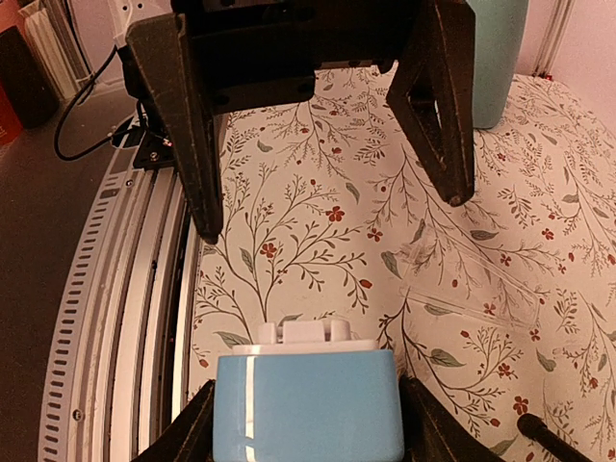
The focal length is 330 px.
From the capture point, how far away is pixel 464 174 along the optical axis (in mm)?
101

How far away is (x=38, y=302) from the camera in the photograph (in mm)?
275

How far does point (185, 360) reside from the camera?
0.249 metres

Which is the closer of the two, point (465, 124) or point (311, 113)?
point (465, 124)

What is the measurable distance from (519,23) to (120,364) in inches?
22.11

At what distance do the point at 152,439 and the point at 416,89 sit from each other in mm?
301

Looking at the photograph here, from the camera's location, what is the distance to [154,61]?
88 mm

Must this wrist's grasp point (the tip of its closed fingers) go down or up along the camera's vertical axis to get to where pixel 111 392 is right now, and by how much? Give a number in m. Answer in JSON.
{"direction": "down", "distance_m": 0.093}

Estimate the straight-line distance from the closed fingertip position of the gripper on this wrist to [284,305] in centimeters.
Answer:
18.6

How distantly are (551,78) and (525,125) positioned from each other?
12.88 inches

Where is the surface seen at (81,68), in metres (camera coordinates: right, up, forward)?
(-0.482, 0.339, 0.520)

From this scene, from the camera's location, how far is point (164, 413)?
225mm

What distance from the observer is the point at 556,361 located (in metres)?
0.227

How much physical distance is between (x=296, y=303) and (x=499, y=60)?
0.373 metres

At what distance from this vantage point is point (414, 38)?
11.2cm

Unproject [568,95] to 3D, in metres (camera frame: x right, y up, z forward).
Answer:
(0.549, 0.283, 0.506)

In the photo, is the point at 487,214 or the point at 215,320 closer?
the point at 215,320

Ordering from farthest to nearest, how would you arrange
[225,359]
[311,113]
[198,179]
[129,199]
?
[311,113]
[129,199]
[198,179]
[225,359]

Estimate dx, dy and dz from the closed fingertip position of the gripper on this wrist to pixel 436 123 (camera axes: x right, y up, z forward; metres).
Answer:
(0.054, 0.099, 0.039)

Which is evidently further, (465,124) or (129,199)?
(129,199)

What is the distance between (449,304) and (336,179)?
18.1cm

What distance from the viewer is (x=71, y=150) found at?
1.410 feet

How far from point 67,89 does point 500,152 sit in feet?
2.714

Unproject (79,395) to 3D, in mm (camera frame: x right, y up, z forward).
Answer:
(-209, -151, 221)

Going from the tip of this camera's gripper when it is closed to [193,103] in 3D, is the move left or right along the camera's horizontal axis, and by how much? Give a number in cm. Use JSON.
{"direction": "left", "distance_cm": 3.7}

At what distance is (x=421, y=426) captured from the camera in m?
0.072

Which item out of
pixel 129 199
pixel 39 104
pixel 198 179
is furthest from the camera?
pixel 39 104
